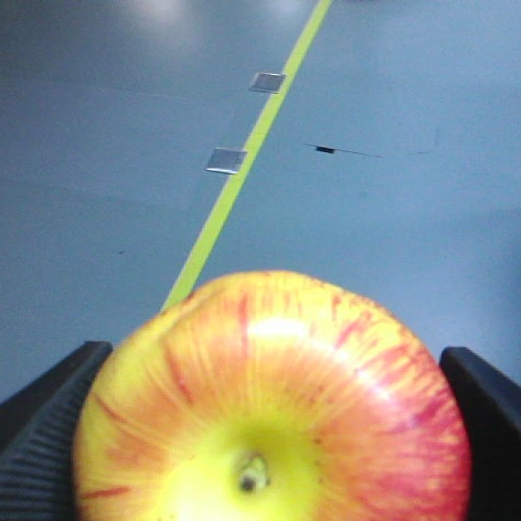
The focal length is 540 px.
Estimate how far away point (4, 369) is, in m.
1.443
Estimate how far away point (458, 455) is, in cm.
9.8
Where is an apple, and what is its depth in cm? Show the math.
Position in the image: (274, 403)
Edge pixels: (85, 400), (454, 400)
Size in pixels = 454 - 85 = 369 px
Physical size ≈ 6.8 cm
Depth = focal length · physical size / size in pixels = 540 · 6.8 / 369 = 10.0 cm
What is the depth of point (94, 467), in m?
0.094
